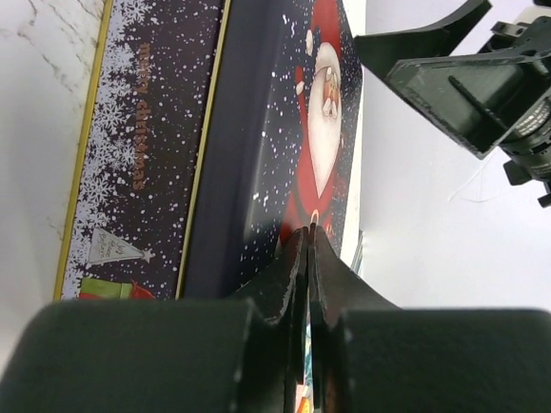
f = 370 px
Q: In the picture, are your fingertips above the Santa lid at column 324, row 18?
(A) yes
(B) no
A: B
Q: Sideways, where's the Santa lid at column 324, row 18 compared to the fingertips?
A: 0.008 m to the right
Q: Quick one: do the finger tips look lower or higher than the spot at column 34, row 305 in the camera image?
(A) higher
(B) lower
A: A
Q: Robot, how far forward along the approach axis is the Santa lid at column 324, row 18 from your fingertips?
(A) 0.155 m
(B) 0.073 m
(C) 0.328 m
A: B
